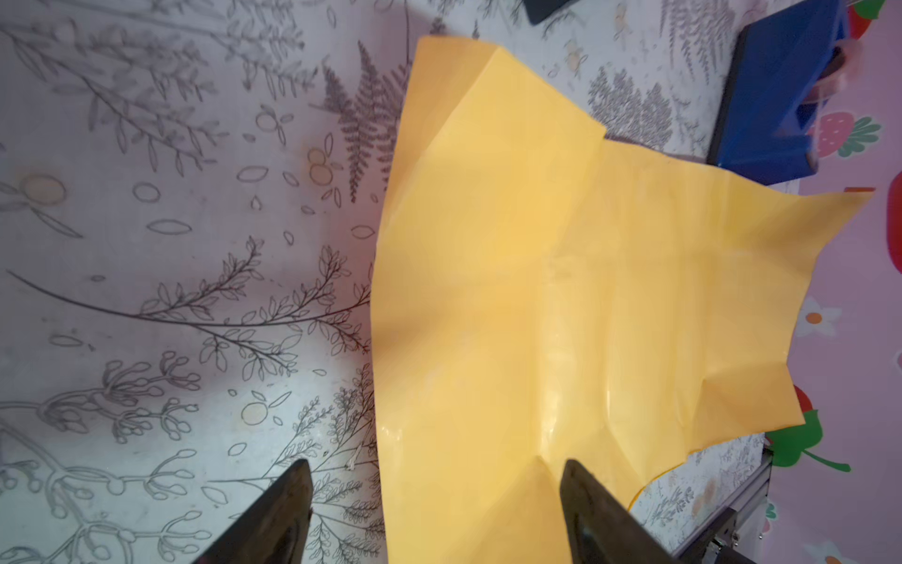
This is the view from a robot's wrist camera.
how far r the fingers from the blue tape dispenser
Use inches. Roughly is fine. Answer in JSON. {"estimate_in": 17}
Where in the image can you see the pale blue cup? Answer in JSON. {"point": null}
